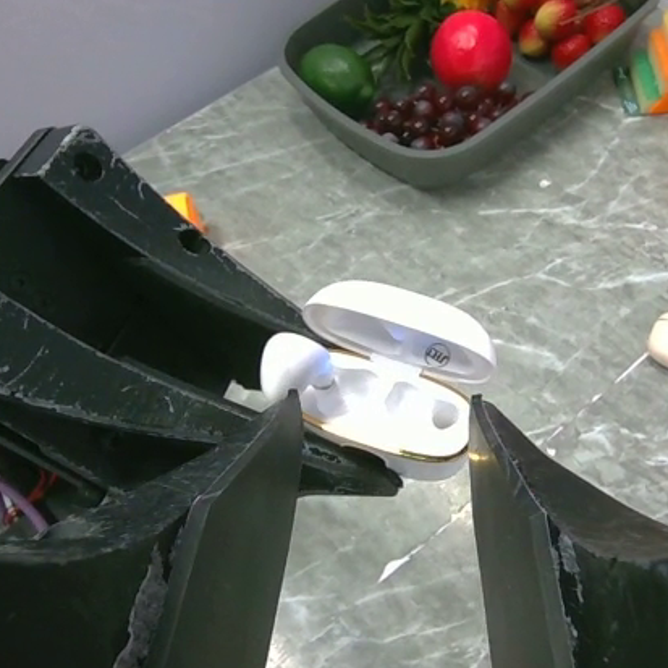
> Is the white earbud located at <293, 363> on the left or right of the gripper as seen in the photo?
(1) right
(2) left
(2)
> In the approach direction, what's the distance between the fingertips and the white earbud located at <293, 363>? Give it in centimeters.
1.5 cm.
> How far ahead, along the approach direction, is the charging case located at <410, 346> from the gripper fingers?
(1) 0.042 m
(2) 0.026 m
(2)
